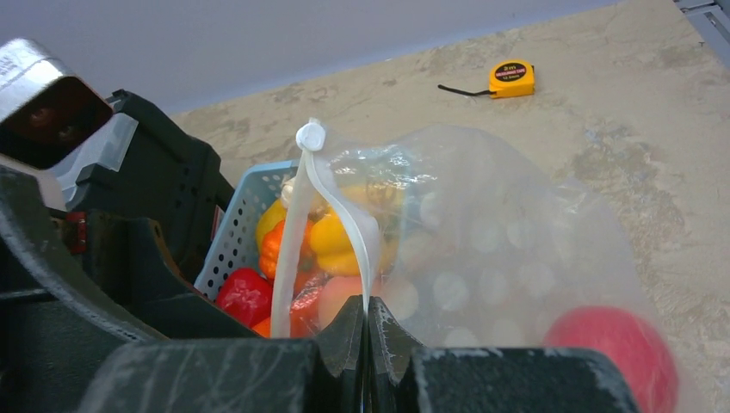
1. Give me the range from the camera to the spot at pixel (507, 53). Reply in plain English.
Its depth is about 55.3 centimetres.
2. For this image, is the camera closer to the spot at pixel (145, 127) or not, when compared with the spot at pixel (360, 102)? Return a boolean.
True
3. I need to know which is nearer the camera, the spot at pixel (654, 292) or the spot at pixel (92, 267). Reply in plain English.
The spot at pixel (92, 267), it seems.
4. What's the distance from my viewpoint to the spot at pixel (594, 101)? Reply in plain English.
About 45.0 centimetres.
5. How far would I have to move to get from the spot at pixel (594, 101) to the spot at pixel (507, 53) in a straight line? Reply in plain English.
About 15.9 centimetres.
